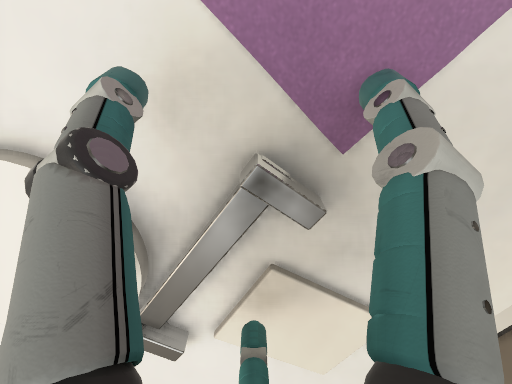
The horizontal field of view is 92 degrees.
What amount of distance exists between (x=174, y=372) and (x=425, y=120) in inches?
12.71

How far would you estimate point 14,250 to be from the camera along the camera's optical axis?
169 mm

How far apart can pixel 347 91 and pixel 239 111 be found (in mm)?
61

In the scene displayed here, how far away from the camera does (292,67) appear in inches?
5.14

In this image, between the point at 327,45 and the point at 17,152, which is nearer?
the point at 327,45

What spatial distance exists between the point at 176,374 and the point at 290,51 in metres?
0.323

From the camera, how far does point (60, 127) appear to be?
145mm

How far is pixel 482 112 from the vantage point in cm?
14.4

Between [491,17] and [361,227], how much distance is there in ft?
0.434

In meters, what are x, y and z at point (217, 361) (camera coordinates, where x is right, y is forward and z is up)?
(-0.040, 0.259, -0.177)

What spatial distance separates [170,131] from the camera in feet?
0.481

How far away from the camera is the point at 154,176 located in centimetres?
16.0

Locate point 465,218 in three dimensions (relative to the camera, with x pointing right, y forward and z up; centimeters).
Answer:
(4.0, 4.7, -0.5)

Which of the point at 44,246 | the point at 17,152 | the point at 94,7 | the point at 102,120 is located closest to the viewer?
the point at 44,246

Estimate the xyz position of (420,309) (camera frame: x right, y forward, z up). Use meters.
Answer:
(0.026, 0.040, -0.019)

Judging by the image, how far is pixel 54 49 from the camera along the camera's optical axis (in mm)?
126

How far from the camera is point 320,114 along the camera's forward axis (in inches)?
5.58

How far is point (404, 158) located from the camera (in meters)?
0.059

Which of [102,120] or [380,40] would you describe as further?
[380,40]

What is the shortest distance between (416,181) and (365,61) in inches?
4.06

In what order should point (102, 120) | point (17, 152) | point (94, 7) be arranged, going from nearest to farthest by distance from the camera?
point (102, 120)
point (94, 7)
point (17, 152)

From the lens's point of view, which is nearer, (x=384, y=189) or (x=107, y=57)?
(x=384, y=189)

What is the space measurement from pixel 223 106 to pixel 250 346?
5.98 inches
